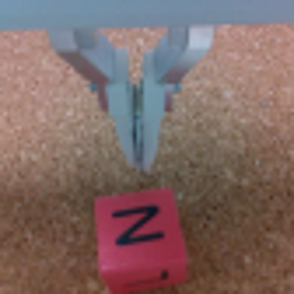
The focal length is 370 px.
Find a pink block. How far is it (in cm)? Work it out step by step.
Location: (141, 243)
Opposite edges: (100, 246), (179, 236)
Span in pixels = sqrt((179 - 100)^2 + (246 - 236)^2) = 80 px
Real span ≈ 3.3 cm
Distance from the camera = focal length * real span / span in pixels = 370 * 3.3 / 80 = 15.3 cm
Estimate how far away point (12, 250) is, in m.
0.185
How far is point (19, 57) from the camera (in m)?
0.266
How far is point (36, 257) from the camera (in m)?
0.183
